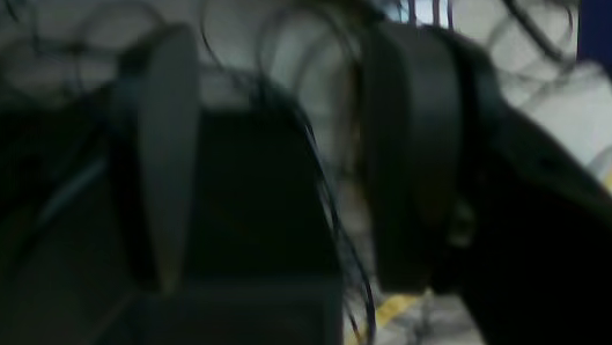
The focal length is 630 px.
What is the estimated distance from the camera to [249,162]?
0.56m

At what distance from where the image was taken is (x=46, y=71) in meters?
0.79

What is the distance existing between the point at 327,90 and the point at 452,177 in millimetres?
741

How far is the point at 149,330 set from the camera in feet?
1.27

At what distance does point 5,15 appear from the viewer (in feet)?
2.49

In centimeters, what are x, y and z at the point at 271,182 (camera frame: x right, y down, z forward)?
(-2.9, 0.7, 51.7)

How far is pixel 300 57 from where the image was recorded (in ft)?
2.64

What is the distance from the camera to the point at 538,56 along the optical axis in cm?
83.2

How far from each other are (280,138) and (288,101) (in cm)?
20.0

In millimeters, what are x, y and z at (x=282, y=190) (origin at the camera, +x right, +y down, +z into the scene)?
(-18, 13, 495)

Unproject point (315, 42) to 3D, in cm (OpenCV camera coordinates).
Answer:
(1.2, -17.0, 80.1)

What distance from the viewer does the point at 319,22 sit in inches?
31.23

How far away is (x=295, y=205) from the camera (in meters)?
0.47

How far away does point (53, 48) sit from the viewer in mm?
776
